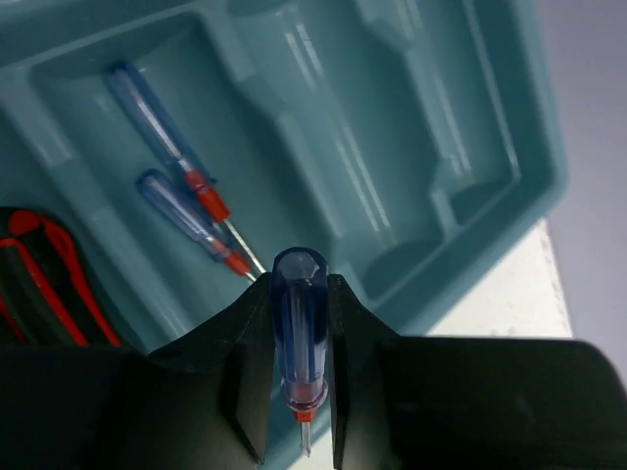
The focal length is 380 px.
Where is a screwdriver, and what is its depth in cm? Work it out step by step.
Pixel: (181, 211)
Edges: (189, 237), (207, 216)
Apparent size = sqrt((207 - 189)^2 + (237 - 216)^2) = 28 px
Real size: about 2.0 cm
Distance = focal length * real size / apparent size = 380 * 2.0 / 28 = 27.1 cm
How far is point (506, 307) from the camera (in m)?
0.497
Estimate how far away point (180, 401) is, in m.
0.051
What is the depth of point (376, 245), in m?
0.368
